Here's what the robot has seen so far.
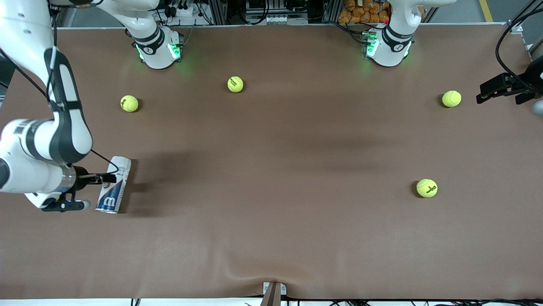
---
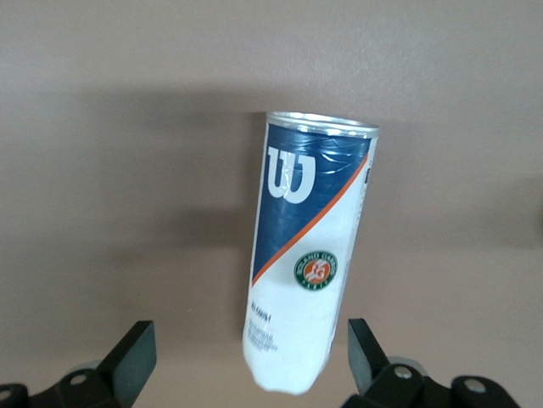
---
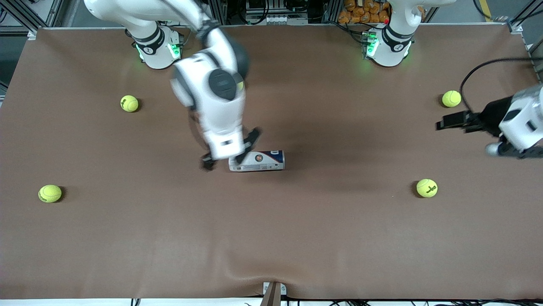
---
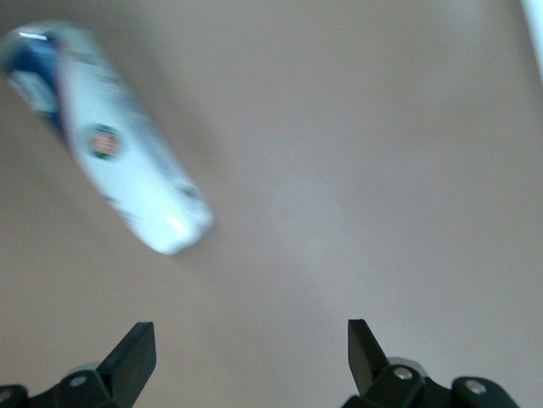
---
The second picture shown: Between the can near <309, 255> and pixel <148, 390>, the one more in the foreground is the can near <309, 255>.
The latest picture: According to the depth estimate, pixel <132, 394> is 12.6 centimeters from the camera.
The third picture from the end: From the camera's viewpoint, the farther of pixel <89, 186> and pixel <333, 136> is pixel <89, 186>.
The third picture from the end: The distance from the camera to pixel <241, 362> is 33.1 centimeters.
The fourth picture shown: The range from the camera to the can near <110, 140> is 26.9 centimeters.
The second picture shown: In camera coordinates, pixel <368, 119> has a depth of 25.1 centimeters.
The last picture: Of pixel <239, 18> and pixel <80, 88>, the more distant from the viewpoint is pixel <239, 18>.
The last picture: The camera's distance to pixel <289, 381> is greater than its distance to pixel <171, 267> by 7.5 centimeters.
